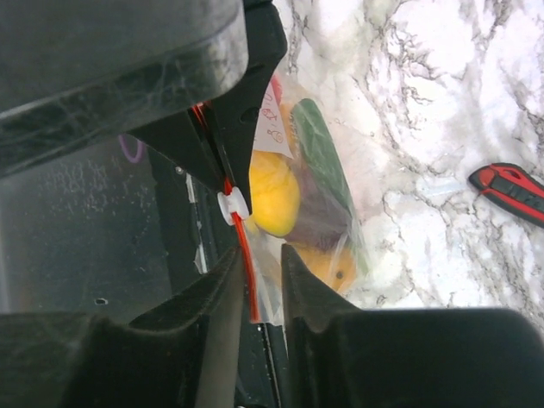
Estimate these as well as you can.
> Out of the spot at column 162, row 228 and the slim red-and-black stick at column 515, row 191, which is closer in? Tell me briefly.
The slim red-and-black stick at column 515, row 191 is the nearer one.
> Is the spot at column 489, row 103 further back in the scene than the spot at column 296, row 44? (Y/N)
N
> is the spot at column 90, row 164 more distant from the lens than the spot at column 374, row 273
(Y/N)
Y
> Estimate the real-world distance between the spot at column 162, row 228 and the slim red-and-black stick at column 515, row 191. Report lengths in centimeters. Tell me briefly.
Roughly 42.2cm.
> Please compute the straight-line distance between the spot at column 422, row 302 and the spot at column 374, row 273. Report lengths in centimeters. Tell me briefly.
That's roughly 5.7cm.
> Compute the depth of the spot at column 422, row 302 in camera coordinates. Report lengths in centimeters. Tell me briefly.
36.2cm or so.
